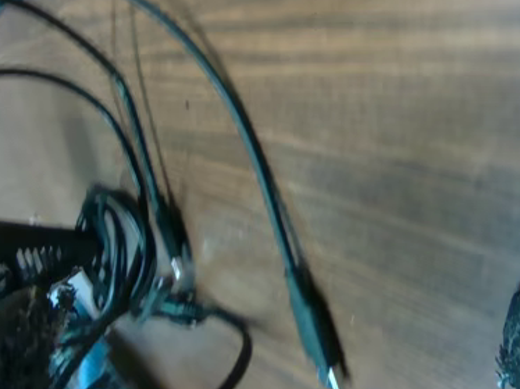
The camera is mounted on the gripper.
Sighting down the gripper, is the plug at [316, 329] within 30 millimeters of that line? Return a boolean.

False

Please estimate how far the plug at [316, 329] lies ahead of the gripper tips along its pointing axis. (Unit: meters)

0.046 meters

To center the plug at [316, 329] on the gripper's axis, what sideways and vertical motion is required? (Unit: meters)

0.009 meters to the right, 0.054 meters down

